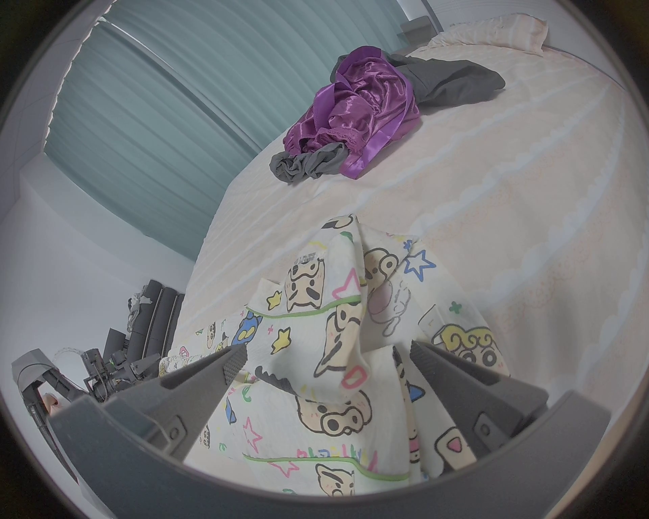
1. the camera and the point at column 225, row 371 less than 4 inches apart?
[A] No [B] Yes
[B]
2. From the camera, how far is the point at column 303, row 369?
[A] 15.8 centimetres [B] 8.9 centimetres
[B]
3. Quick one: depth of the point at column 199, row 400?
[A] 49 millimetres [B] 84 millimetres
[A]
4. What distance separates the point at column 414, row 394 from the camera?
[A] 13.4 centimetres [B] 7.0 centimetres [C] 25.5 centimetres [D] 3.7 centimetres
[B]
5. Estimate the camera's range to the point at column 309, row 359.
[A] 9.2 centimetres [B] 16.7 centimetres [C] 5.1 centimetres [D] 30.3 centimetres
[A]
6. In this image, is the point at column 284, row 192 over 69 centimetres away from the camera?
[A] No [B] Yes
[A]
